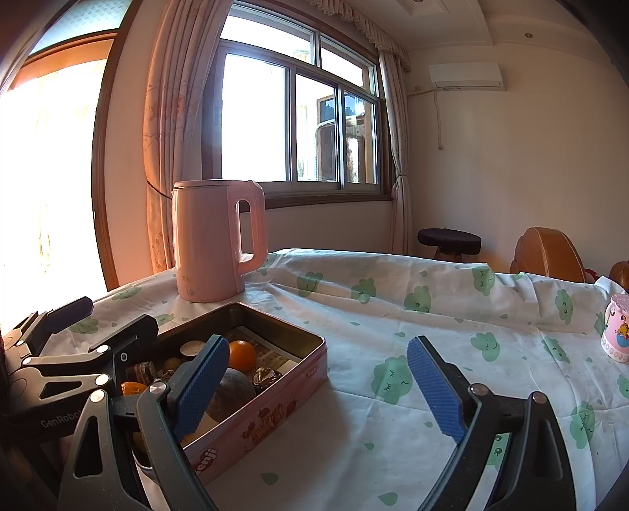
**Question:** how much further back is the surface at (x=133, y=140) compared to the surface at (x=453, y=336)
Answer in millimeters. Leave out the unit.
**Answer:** 399

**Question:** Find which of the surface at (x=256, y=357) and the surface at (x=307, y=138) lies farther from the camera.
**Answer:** surface at (x=307, y=138)

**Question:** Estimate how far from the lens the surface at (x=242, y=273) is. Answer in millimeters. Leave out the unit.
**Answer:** 432

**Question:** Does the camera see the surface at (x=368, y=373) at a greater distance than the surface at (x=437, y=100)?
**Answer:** no

